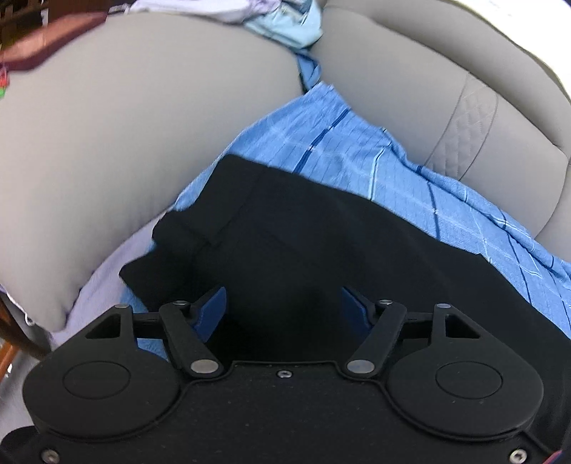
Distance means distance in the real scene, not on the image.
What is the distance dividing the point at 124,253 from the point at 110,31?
26.9 centimetres

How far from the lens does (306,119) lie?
0.413m

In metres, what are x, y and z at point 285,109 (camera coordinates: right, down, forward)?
(-0.002, -0.179, 0.385)

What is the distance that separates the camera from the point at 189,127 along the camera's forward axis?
10.47 inches

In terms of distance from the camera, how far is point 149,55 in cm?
23.2

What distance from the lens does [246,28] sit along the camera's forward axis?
0.365 meters

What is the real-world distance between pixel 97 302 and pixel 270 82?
38.1cm

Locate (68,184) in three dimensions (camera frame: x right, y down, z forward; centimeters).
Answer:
(-17.6, -3.3, 16.0)

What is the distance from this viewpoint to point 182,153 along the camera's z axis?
25.9cm

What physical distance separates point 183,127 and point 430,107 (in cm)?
43.5

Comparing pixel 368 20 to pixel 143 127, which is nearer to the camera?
pixel 143 127

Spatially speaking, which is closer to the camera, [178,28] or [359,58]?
[178,28]

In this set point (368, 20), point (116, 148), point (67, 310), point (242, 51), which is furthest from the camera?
point (368, 20)

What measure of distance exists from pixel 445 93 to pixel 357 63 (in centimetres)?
18.3

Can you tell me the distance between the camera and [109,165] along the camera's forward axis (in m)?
0.192

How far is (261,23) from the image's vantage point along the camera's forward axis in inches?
14.51

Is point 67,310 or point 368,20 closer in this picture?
point 67,310

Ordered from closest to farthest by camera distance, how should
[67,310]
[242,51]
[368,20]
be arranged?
[67,310], [242,51], [368,20]

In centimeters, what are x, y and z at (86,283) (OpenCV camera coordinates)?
(-16.9, 4.9, 17.6)

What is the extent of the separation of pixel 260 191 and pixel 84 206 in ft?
0.515

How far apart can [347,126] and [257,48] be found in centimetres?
21.2

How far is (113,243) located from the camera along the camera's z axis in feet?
0.660

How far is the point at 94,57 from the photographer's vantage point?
18.2 centimetres
